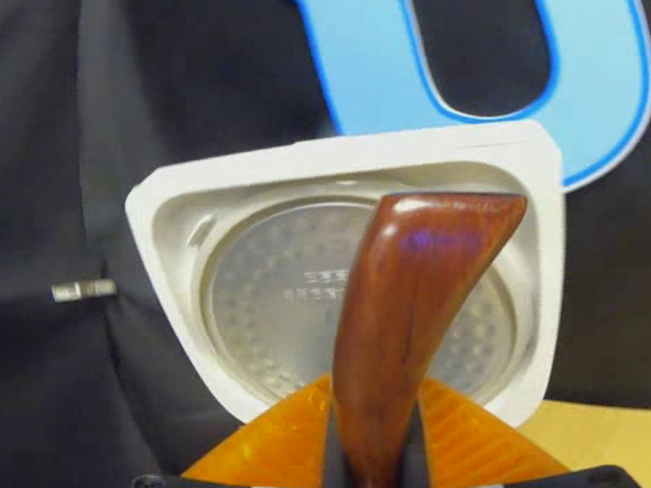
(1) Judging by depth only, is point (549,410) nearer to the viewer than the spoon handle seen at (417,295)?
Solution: no
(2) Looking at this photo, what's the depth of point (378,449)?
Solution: 3.8in
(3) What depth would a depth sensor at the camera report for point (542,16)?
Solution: 8.6in
